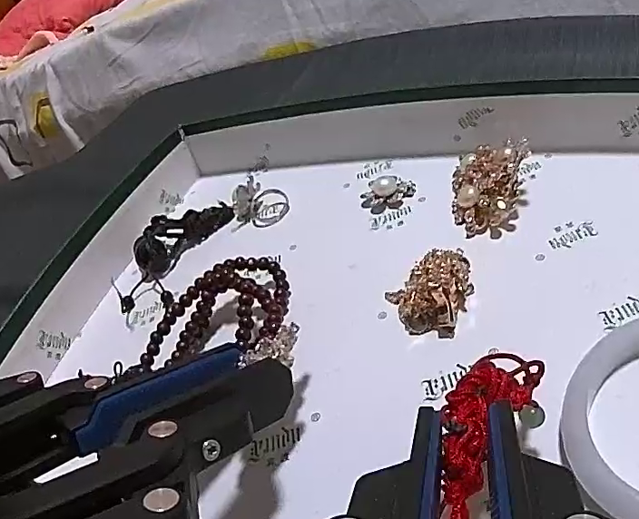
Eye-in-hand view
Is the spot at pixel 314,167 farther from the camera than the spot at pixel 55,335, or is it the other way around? the spot at pixel 314,167
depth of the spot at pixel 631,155 20.6 centimeters
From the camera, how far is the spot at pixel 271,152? 30.1 centimeters
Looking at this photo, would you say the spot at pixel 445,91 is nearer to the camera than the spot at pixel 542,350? no
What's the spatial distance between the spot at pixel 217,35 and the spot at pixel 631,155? 53.0 centimeters
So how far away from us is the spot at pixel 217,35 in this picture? 61.5 centimeters
